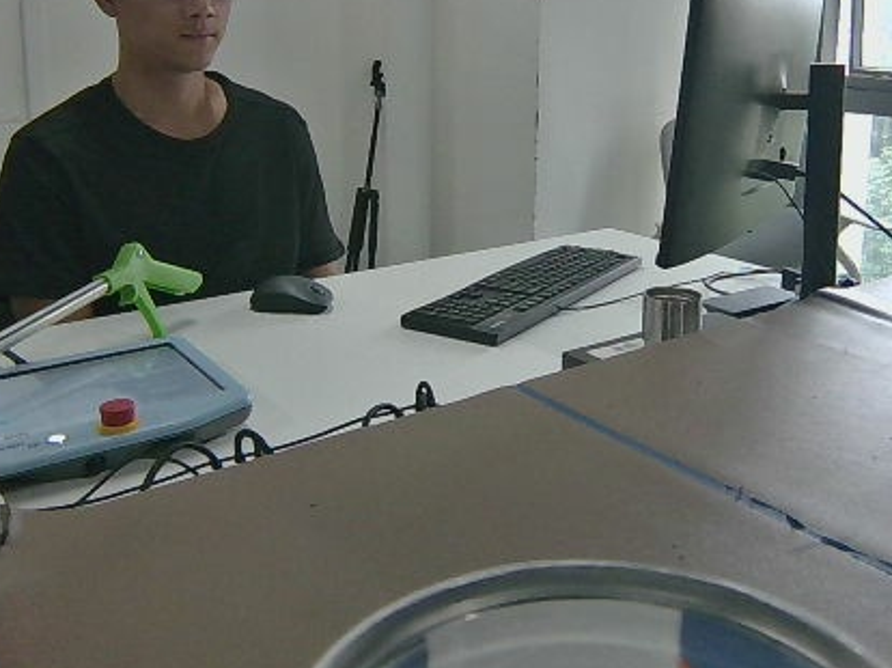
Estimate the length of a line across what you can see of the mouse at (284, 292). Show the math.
Real span ≈ 10.2 cm
Edge pixels: (253, 291), (333, 295)
Span in pixels = √((333 − 253)² + (295 − 291)²) = 80 px
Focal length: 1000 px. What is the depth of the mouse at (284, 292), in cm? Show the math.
Distance = focal length × real span / span in pixels = 1000 × 10.2 / 80 = 127.5 cm
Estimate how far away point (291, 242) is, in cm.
149.6
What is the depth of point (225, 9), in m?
1.41
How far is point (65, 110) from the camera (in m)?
1.37
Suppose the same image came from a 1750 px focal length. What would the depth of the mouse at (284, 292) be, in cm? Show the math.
Distance = focal length × real span / span in pixels = 1750 × 10.2 / 80 = 223.1 cm
